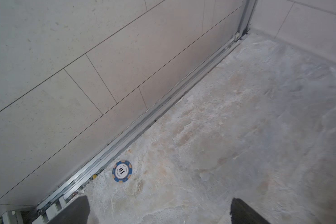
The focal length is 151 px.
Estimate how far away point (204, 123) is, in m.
0.313
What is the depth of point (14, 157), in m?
0.231
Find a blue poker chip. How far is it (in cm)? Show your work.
Position in the image: (122, 171)
Endpoints: (112, 171), (132, 171)
Size in the image = 132 - 112 = 20 px
Real size ~ 3.9 cm
Depth = focal length * real size / size in the image = 151 * 3.9 / 20 = 29.4 cm
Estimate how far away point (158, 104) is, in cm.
38.1
